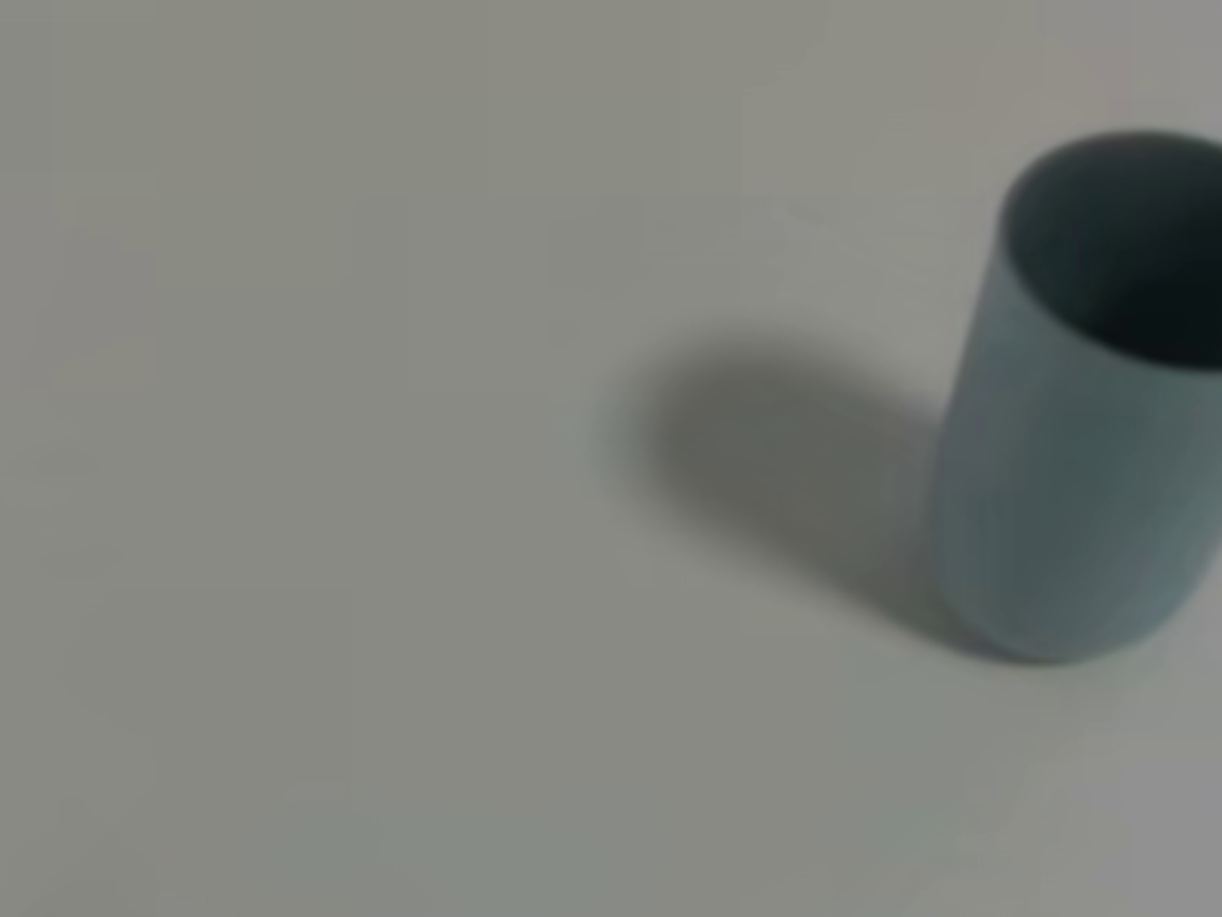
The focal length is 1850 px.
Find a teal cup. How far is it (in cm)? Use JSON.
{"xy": [1168, 291], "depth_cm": 36.1}
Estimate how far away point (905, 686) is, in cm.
38.1
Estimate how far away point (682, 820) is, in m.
0.357
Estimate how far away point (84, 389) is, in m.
0.421
